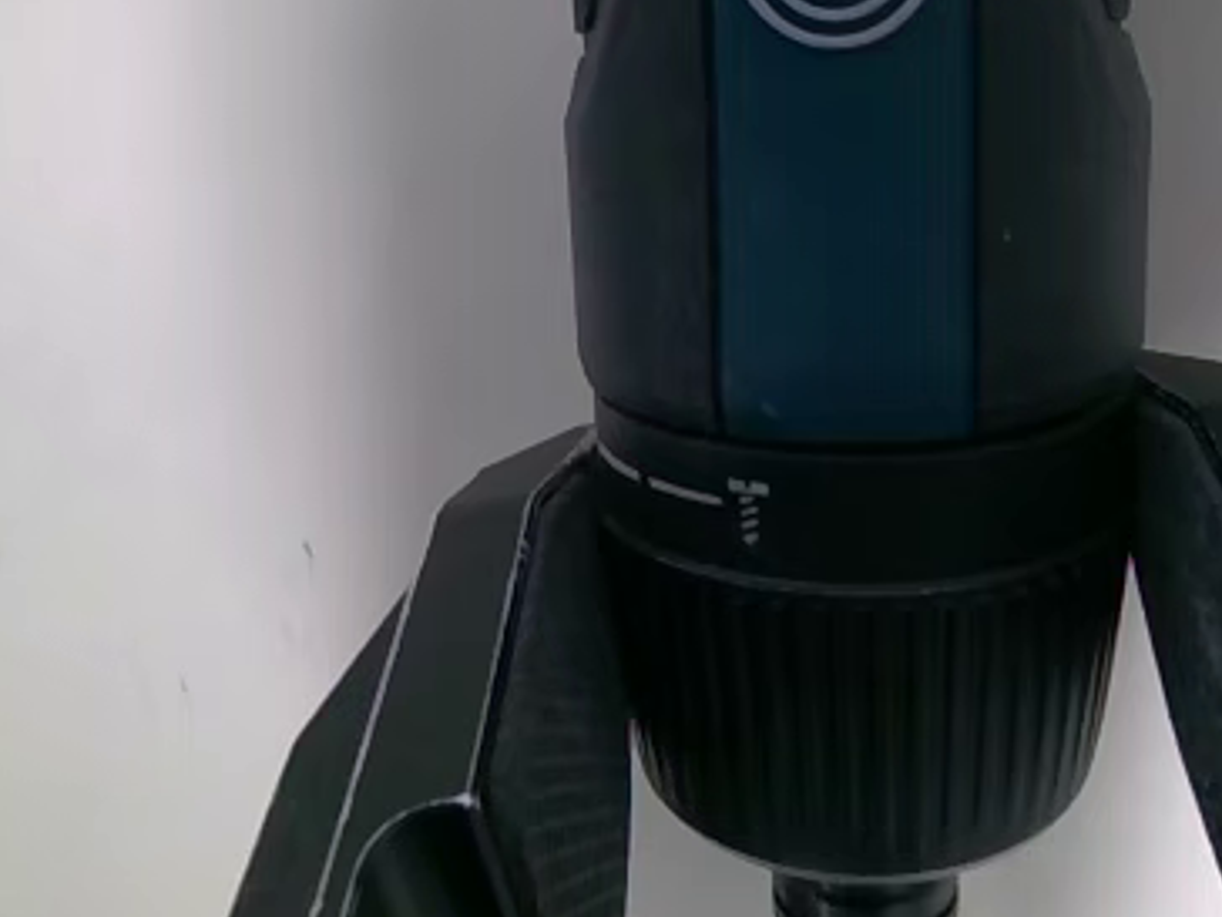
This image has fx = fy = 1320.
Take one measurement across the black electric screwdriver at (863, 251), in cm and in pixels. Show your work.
Real size ≈ 3.5 cm
Endpoints: (577, 255), (1144, 248)
Size in the image = sqrt((1144 - 577)^2 + (255 - 248)^2) = 567 px
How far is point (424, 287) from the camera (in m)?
0.131
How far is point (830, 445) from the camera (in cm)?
7.8
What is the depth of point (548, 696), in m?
0.073
